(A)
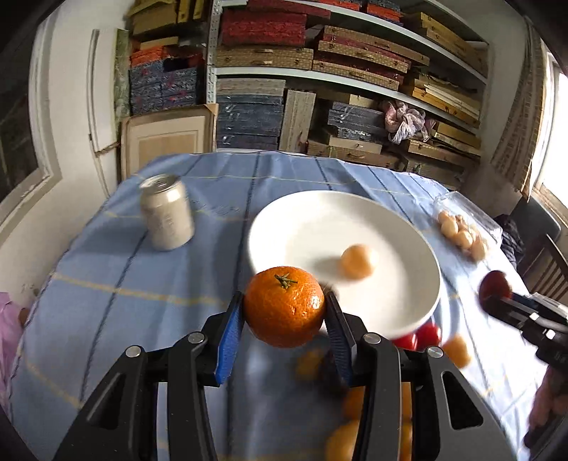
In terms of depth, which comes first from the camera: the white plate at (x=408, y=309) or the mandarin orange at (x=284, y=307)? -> the mandarin orange
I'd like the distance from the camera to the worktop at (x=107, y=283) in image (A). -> 21.5 centimetres
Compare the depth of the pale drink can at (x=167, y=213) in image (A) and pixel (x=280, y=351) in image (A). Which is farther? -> the pale drink can at (x=167, y=213) in image (A)
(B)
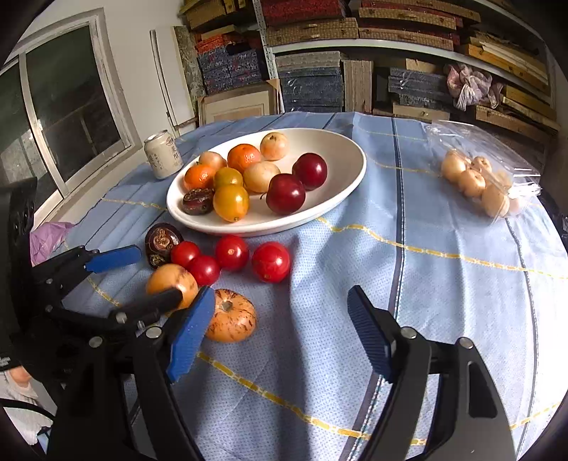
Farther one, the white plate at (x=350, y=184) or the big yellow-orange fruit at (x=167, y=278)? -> the white plate
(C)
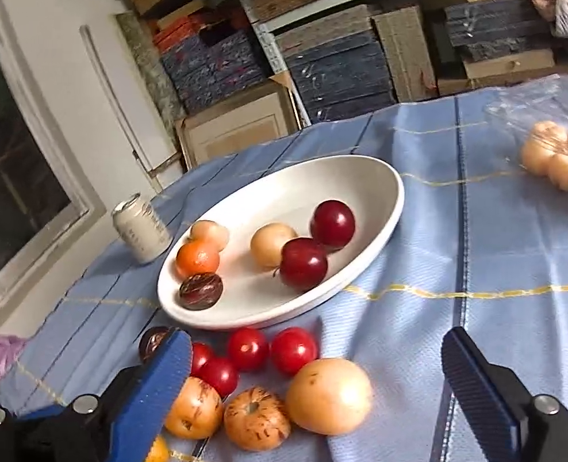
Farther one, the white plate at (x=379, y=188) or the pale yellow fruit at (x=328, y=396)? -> the white plate
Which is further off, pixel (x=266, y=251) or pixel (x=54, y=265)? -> pixel (x=54, y=265)
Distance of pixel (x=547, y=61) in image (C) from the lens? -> 87.7 centimetres
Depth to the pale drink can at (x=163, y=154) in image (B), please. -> 35.8 centimetres
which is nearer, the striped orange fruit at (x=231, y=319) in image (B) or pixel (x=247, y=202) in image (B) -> the striped orange fruit at (x=231, y=319) in image (B)
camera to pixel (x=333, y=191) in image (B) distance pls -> 23.5 centimetres
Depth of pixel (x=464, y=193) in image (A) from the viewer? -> 125.9 centimetres
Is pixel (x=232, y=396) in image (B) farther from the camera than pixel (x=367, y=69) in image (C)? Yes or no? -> no
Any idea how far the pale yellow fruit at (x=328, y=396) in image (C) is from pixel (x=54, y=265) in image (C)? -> 135.5 centimetres
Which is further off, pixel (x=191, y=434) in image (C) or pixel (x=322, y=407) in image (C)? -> pixel (x=191, y=434) in image (C)
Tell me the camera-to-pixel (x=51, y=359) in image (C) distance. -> 39.8 centimetres
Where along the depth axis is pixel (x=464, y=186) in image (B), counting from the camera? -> 20.2 centimetres
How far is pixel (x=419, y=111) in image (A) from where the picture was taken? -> 104.2 centimetres
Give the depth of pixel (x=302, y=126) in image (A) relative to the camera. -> 119.6 centimetres
